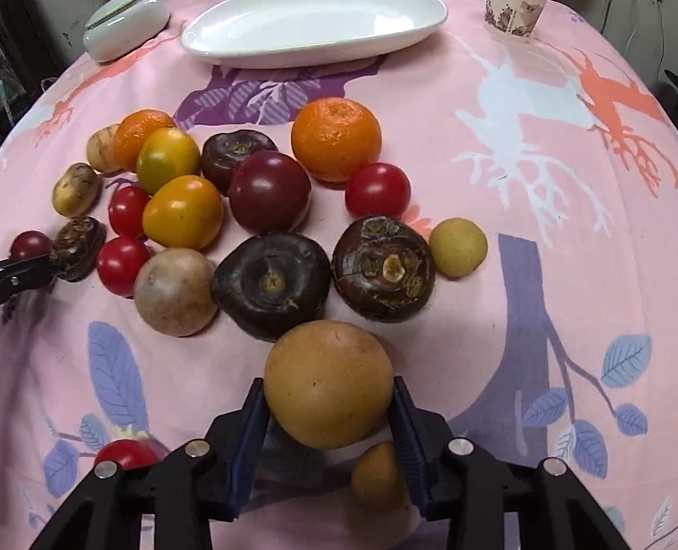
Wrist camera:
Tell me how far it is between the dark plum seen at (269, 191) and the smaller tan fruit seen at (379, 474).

11.8 cm.

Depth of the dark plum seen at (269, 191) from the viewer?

13.3 cm.

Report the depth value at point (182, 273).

12.4 cm.

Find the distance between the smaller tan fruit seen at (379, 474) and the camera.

9.4 cm.

